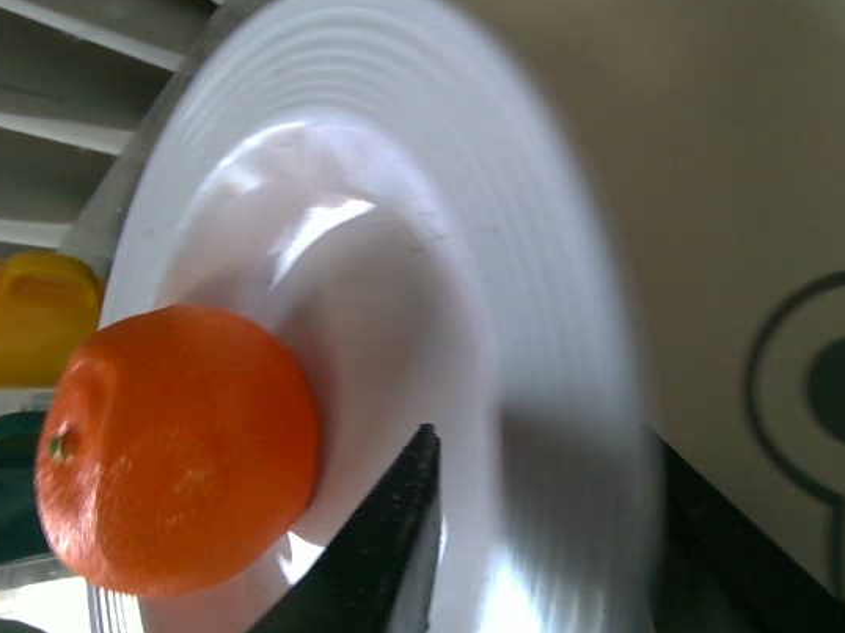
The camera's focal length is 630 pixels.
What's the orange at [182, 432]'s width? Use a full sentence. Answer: The orange at [182, 432] measures 0.070 metres across.
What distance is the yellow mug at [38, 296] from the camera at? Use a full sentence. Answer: The yellow mug at [38, 296] is at a depth of 0.317 metres.
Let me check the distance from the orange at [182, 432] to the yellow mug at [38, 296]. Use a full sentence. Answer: Between the orange at [182, 432] and the yellow mug at [38, 296], the distance is 0.240 metres.
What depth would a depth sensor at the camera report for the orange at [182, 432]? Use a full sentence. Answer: The depth at the orange at [182, 432] is 0.141 metres.
